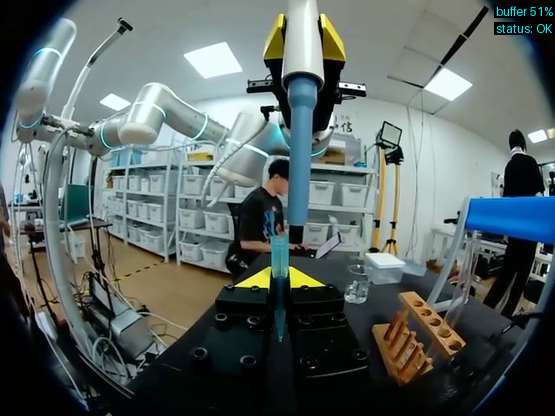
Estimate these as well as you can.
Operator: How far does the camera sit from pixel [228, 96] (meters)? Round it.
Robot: Around 2.6 meters
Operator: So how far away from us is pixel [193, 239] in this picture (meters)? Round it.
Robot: Around 2.3 meters
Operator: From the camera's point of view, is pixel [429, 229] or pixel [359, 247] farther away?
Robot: Pixel [429, 229]
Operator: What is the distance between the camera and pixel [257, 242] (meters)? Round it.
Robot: Around 1.2 meters
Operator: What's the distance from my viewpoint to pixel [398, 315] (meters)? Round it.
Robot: Around 0.2 meters
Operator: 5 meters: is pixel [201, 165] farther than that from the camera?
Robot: No
